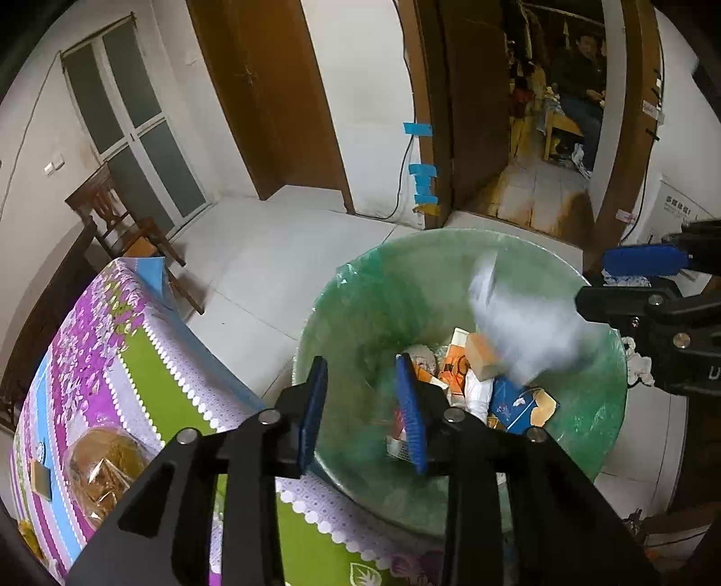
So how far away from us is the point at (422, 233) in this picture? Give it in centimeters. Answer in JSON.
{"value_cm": 23.4}
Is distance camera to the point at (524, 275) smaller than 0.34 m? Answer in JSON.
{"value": true}
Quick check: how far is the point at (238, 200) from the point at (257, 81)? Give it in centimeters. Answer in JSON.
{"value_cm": 103.4}
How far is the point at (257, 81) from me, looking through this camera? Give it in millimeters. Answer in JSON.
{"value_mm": 1279}
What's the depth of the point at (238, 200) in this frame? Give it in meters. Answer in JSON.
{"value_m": 2.054}
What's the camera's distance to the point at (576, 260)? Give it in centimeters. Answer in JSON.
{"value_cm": 104.4}
